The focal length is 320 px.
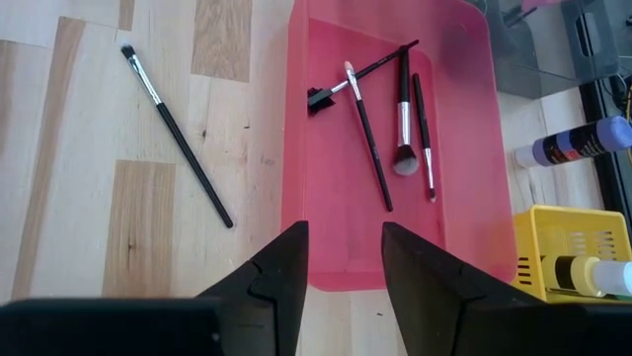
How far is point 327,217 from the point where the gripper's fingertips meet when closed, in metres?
0.16

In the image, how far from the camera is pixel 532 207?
29.3cm

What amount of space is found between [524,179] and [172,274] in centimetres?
39.4

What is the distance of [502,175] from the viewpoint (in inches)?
10.82

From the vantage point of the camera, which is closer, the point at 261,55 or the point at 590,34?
the point at 261,55

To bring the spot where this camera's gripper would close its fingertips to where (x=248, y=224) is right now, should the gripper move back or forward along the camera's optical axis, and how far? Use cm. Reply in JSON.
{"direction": "forward", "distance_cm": 13.6}

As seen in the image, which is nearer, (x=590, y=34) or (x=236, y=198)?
(x=236, y=198)

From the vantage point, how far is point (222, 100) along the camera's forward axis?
0.845ft

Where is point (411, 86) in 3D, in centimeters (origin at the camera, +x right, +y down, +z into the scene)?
(10.0, -9.8, 33.9)

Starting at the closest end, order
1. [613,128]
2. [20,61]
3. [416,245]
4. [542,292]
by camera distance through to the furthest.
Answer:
1. [416,245]
2. [20,61]
3. [542,292]
4. [613,128]

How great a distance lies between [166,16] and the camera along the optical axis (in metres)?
0.25

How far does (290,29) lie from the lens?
0.29 meters

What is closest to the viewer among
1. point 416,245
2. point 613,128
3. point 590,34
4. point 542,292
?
point 416,245

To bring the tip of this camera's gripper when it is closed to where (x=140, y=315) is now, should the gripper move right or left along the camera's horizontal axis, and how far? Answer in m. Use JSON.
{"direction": "left", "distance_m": 0.030}

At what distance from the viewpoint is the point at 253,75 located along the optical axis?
27.2 centimetres

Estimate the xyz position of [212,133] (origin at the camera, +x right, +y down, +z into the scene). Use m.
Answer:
(-0.080, -0.035, 0.249)

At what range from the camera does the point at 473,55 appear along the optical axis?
312mm

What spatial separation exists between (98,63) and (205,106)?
0.08 metres

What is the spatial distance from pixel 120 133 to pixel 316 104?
0.500 ft

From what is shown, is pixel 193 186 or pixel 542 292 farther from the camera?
pixel 542 292

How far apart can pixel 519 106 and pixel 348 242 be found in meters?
0.31

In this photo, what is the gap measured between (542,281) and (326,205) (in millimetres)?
201

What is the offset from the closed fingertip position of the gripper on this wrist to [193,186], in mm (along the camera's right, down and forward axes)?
(-101, -13, 126)

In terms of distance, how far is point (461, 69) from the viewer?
0.32 metres

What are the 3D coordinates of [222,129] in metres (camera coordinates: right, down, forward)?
(-0.074, -0.040, 0.253)

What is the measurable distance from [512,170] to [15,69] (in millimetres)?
465

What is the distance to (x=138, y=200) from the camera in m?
0.22
